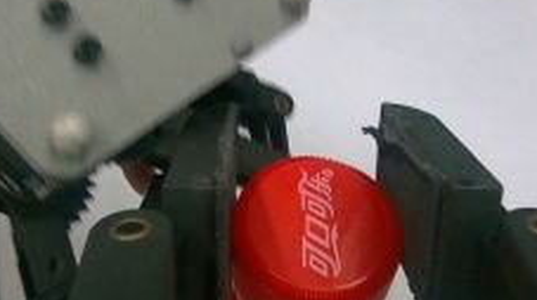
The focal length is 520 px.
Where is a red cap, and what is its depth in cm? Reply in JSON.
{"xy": [311, 242], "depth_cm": 9.7}
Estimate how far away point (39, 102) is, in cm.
6.1
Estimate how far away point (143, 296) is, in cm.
6.8
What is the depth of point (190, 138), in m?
0.107
